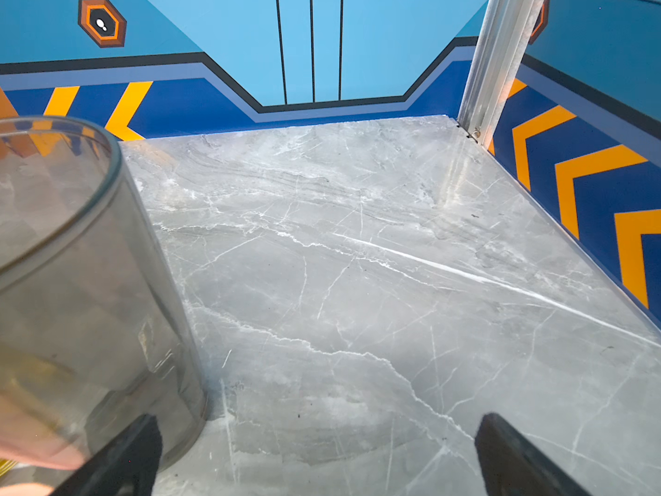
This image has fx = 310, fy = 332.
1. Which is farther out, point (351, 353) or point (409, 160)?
point (409, 160)
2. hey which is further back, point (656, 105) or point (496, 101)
point (496, 101)
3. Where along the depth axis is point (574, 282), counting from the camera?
9.4 in
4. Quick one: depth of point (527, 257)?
10.1 in
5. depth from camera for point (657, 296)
10.7 in
